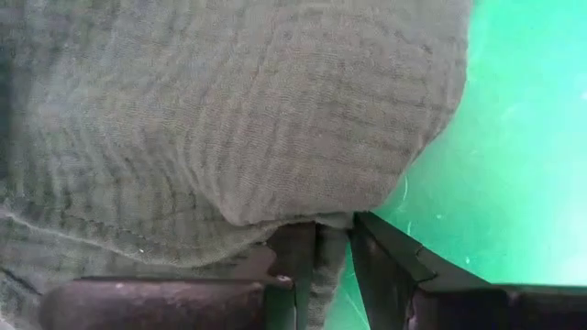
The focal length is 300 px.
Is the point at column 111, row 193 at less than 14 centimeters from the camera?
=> yes
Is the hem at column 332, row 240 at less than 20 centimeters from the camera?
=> yes
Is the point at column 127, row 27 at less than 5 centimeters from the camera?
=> no
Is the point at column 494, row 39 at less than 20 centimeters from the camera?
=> yes
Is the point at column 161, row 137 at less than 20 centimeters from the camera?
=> yes
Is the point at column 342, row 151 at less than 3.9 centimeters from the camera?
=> no
